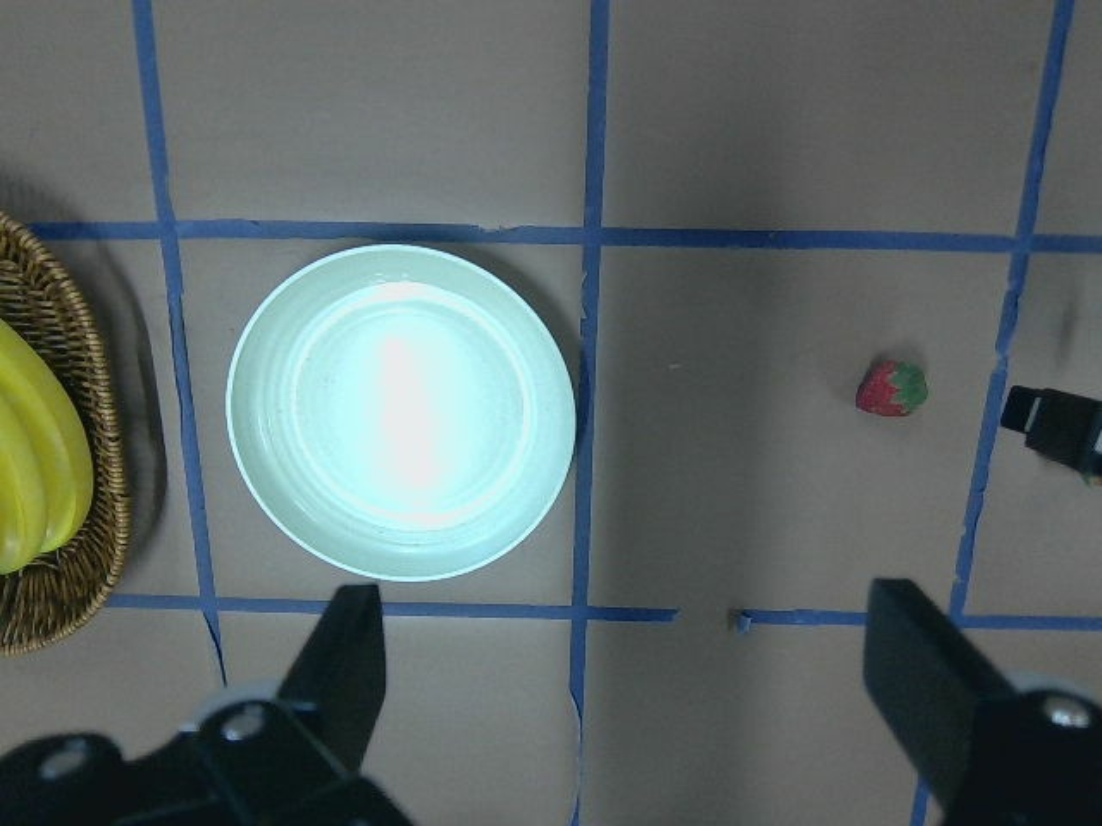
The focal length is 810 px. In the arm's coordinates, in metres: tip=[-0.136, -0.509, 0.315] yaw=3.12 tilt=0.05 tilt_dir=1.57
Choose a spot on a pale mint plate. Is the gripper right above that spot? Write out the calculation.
Pale mint plate: pixel (400, 396)
Spot straight below the gripper: (596, 339)
Error right in the picture ≈ -0.113 m
Error up in the picture ≈ -0.029 m
Picture right, in the arm's axes = (cos(yaw), sin(yaw)) = (cos(3.12), sin(3.12)) = (-1.000, 0.022)
Picture up, in the arm's axes = (-sin(yaw), cos(yaw)) = (-0.022, -1.000)
Move = error right × picture right + error up × picture up = -0.113 × (-1.000, 0.022) + (-0.029) × (-0.022, -1.000) = (0.114, 0.027) m
Target = tip + move = (-0.136, -0.509) + (0.114, 0.027) = (-0.022, -0.482) m
Distance to move = √(0.114² + 0.027²) = 0.117 m
Lined up (within 0.02 m)? 0.117 ≥ 0.02, so no
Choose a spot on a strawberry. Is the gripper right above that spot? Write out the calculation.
Strawberry: pixel (892, 388)
Spot straight below the gripper: (596, 339)
Error right in the picture ≈ 0.162 m
Error up in the picture ≈ -0.025 m
Picture right, in the arm's axes = (cos(yaw), sin(yaw)) = (cos(3.12), sin(3.12)) = (-1.000, 0.022)
Picture up, in the arm's axes = (-sin(yaw), cos(yaw)) = (-0.022, -1.000)
Move = error right × picture right + error up × picture up = 0.162 × (-1.000, 0.022) + (-0.025) × (-0.022, -1.000) = (-0.161, 0.029) m
Target = tip + move = (-0.136, -0.509) + (-0.161, 0.029) = (-0.297, -0.480) m
Distance to move = √((-0.161)² + 0.029²) = 0.164 m
Lined up (within 0.02 m)? 0.164 ≥ 0.02, so no
